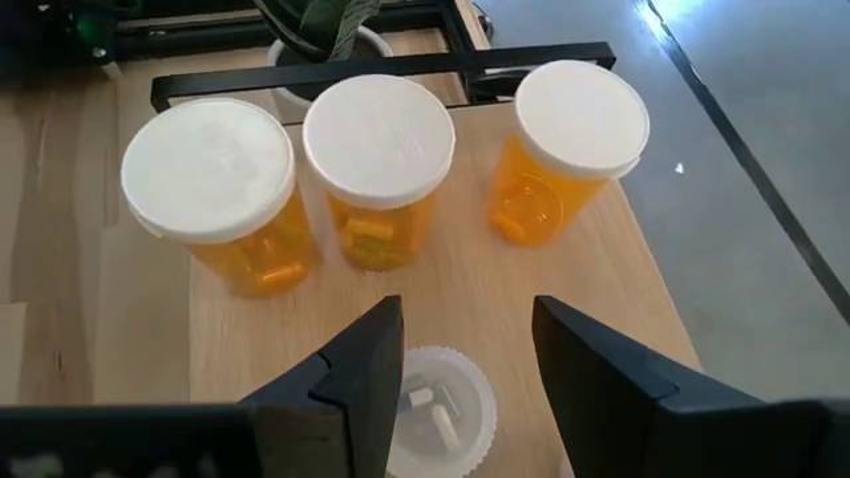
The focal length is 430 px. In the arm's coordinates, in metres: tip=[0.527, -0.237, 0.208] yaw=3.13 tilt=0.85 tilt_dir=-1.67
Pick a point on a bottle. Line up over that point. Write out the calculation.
Bottle: at (207, 166)
Spot straight below the gripper: (416, 406)
Gap right in the image ≈ -0.073 m
Gap up in the image ≈ 0.037 m
Image right, in the arm's axes = (cos(yaw), sin(yaw)) = (cos(3.13), sin(3.13)) = (-1.000, 0.012)
Image up, in the arm's axes = (-sin(yaw), cos(yaw)) = (-0.012, -1.000)
Move = gap right × image right + gap up × image up = -0.073 × (-1.000, 0.012) + 0.037 × (-0.012, -1.000) = (0.073, -0.038) m
New position = tip + move = (0.527, -0.237) + (0.073, -0.038) = (0.600, -0.275) m
Length of the move = √(0.073² + (-0.038)²) = 0.082 m
Lined up to begin with (within 0.02 m)? 0.082 ≥ 0.02, so no
